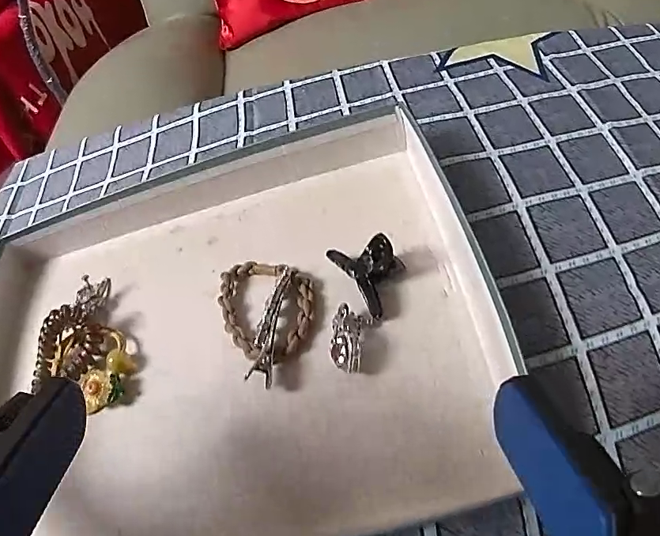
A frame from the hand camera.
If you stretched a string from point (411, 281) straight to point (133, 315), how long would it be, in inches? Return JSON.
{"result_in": 6.0}

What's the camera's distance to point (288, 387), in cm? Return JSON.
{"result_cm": 21.3}

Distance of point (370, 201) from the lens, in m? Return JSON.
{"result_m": 0.269}

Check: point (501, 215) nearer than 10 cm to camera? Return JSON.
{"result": false}

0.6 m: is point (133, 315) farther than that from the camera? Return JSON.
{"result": false}

